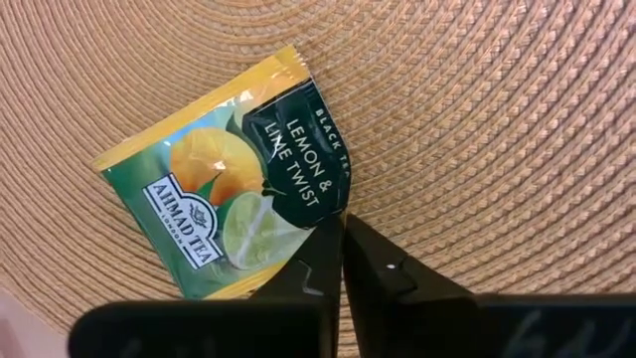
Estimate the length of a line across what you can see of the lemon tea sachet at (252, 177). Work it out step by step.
Actual span ~ 7.3 cm
Opposite edges: (149, 237), (336, 129)
Span in the image = sqrt((336 - 149)**2 + (237 - 129)**2) = 216 px
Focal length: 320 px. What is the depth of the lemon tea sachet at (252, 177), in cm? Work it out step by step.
Depth = focal length * actual span / span in the image = 320 * 7.3 / 216 = 10.8 cm
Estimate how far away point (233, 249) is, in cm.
10.8
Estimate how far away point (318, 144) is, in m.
0.103
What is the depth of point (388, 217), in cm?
10.6
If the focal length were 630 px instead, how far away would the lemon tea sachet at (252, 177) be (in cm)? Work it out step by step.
Depth = focal length * actual span / span in the image = 630 * 7.3 / 216 = 21.3 cm
